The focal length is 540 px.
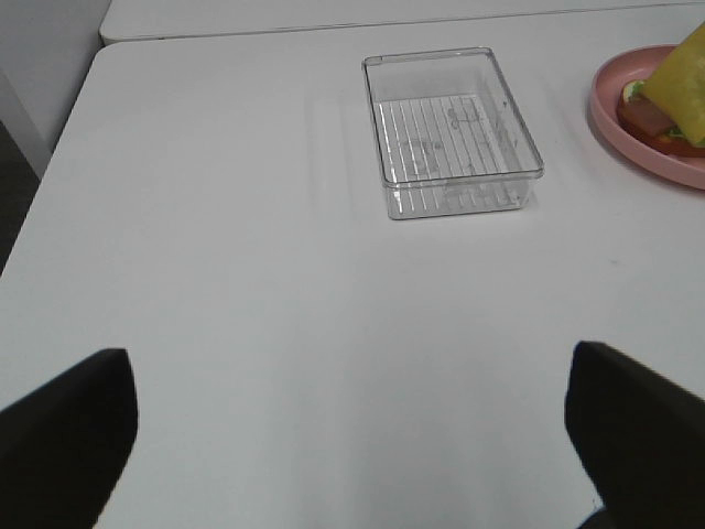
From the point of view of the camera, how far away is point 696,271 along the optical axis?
437mm

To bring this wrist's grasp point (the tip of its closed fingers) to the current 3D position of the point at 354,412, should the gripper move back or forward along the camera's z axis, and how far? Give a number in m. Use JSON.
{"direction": "forward", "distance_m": 0.248}

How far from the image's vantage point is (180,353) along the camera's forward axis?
15.83 inches

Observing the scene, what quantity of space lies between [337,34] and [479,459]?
527 mm

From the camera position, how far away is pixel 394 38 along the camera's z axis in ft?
2.20

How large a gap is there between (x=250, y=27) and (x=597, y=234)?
1.601 ft

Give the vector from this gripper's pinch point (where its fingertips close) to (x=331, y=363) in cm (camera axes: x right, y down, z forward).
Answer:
(-1.4, 5.7, 27.2)

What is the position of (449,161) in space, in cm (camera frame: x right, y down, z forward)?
(9.7, -7.7, 52.9)

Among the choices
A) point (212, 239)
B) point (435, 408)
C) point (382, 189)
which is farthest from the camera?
point (382, 189)

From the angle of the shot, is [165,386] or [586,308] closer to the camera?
[165,386]

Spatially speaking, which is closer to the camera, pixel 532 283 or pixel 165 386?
pixel 165 386

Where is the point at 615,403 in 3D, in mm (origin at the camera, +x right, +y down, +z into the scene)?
(49, 31, 103)

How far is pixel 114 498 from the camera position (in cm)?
33.8

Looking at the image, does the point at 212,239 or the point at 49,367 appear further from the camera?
the point at 212,239

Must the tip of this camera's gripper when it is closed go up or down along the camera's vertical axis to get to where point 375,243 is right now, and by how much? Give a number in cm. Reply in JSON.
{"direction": "up", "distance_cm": 2.9}

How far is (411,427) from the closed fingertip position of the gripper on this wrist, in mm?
261

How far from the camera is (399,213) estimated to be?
482 millimetres

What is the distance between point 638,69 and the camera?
23.28 inches

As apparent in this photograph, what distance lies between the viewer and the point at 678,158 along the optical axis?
1.674 ft

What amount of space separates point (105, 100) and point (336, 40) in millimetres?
279

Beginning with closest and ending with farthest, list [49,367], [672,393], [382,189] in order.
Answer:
[672,393] < [49,367] < [382,189]

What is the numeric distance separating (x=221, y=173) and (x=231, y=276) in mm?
126

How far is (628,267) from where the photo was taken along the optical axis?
441mm

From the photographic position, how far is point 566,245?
1.505ft

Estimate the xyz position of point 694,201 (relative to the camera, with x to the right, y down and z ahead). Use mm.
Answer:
(305, -35, 486)

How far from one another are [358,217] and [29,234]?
0.29 m

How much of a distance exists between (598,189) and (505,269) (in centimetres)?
13.4
